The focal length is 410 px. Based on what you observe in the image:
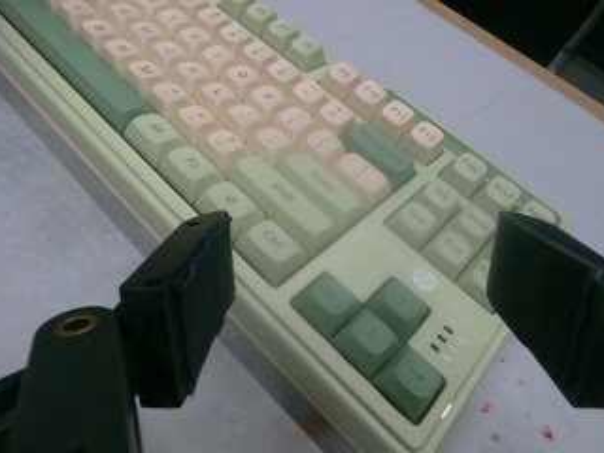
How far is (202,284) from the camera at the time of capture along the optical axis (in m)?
0.081

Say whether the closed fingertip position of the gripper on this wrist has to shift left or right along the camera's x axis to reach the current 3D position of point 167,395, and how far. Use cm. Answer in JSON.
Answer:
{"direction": "left", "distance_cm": 4.0}

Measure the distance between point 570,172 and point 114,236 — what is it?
301 millimetres

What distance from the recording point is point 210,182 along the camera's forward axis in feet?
0.539

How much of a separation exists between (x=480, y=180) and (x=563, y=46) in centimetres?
155.6

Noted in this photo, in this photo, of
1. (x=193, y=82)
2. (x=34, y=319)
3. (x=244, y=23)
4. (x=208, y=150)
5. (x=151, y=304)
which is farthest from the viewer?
(x=244, y=23)

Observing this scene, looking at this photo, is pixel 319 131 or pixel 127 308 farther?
pixel 319 131

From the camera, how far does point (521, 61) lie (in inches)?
16.42

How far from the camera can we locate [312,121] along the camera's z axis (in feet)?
0.642

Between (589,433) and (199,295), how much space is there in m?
0.180

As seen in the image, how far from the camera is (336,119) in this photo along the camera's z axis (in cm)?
19.8

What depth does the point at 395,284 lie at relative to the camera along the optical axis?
0.153 metres

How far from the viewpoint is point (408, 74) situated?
0.318 metres

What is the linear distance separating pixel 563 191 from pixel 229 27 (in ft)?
0.786

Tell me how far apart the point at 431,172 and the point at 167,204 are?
123 mm

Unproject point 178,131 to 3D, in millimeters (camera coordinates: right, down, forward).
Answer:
(-53, -41, 182)

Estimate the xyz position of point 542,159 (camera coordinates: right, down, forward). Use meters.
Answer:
(0.177, -0.049, 0.290)

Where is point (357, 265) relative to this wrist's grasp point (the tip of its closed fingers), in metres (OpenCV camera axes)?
(0.005, 0.009, 0.048)

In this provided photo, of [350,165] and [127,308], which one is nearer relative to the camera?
[127,308]

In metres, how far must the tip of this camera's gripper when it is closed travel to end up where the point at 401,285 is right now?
0.048

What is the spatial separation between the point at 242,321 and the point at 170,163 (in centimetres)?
6.8

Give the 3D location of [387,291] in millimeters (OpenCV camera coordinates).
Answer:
(32, 24, 148)

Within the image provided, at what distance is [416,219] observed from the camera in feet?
0.563

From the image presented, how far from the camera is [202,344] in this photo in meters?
0.081

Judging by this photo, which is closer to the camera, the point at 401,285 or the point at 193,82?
the point at 401,285

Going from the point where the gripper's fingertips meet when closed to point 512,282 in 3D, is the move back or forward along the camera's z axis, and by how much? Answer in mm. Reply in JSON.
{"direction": "back", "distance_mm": 22}

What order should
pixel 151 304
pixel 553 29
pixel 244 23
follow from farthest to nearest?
1. pixel 553 29
2. pixel 244 23
3. pixel 151 304
